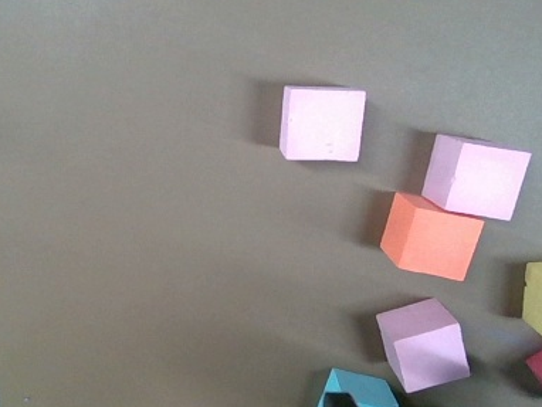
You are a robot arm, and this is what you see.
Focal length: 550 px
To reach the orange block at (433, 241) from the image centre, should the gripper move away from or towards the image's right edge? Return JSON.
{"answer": "towards"}
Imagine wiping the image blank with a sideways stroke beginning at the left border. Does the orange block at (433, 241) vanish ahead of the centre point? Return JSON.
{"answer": "no"}
